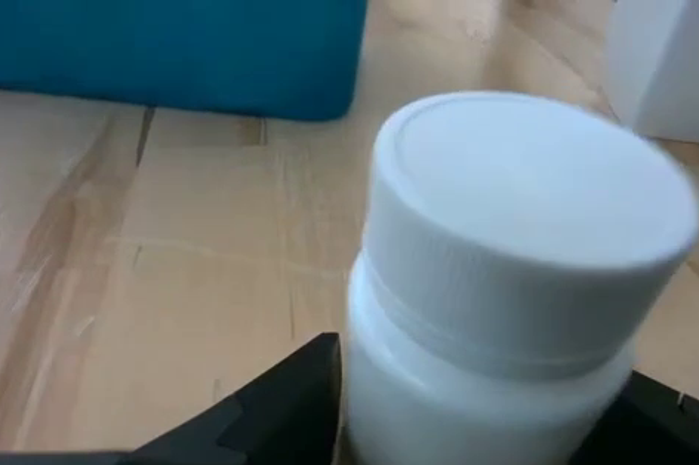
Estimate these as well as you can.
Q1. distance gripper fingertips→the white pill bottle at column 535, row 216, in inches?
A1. 2.5 in

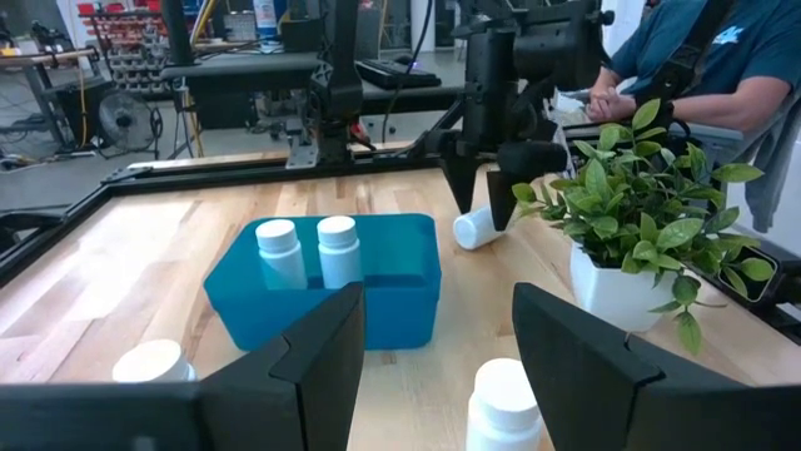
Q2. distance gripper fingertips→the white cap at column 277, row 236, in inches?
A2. 11.2 in

